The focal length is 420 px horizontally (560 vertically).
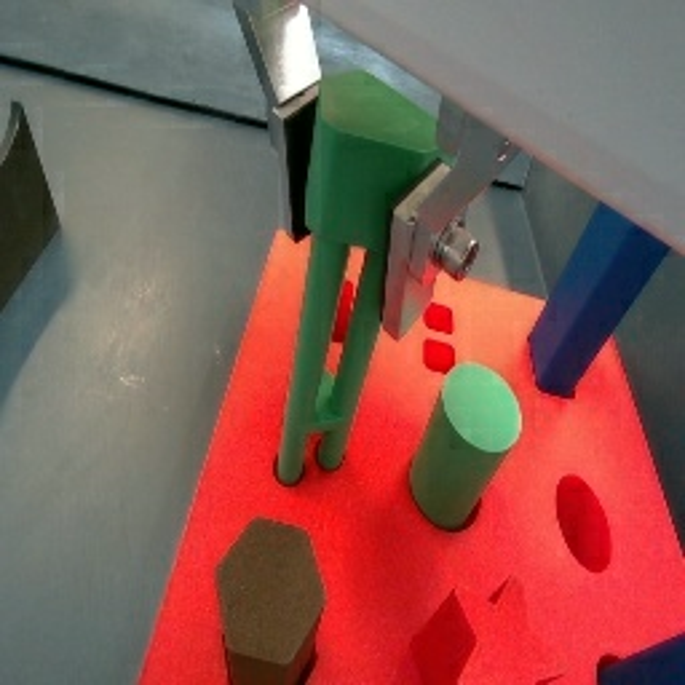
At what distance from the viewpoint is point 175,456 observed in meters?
0.245

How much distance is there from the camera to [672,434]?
0.782 ft

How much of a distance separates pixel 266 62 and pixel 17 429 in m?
0.225

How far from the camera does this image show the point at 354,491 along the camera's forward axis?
0.195 metres

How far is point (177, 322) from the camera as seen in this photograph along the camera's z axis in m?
0.297

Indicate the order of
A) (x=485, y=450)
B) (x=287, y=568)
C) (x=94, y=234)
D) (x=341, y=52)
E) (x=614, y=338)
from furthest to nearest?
(x=341, y=52)
(x=94, y=234)
(x=614, y=338)
(x=485, y=450)
(x=287, y=568)

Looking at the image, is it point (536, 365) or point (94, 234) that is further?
point (94, 234)

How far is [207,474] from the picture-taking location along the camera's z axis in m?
0.188

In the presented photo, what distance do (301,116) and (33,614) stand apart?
20.9 centimetres

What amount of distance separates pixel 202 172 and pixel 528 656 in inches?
14.71

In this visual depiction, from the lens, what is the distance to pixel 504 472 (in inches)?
8.34

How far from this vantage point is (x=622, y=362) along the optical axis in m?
0.280

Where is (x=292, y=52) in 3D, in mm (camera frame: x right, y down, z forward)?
(-13, -66, 126)

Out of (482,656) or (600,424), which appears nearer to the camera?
(482,656)

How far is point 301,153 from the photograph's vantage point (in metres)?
0.139

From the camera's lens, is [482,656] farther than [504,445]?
No

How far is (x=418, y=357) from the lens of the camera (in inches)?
9.60

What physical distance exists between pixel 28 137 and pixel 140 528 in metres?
0.219

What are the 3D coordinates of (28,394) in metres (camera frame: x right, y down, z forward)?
(-0.187, 0.024, 0.251)

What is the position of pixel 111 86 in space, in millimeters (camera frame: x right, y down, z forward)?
(-242, -207, 447)

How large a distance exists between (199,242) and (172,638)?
0.243m

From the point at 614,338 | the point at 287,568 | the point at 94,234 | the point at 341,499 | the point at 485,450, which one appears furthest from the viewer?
the point at 94,234

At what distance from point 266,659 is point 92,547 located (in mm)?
154
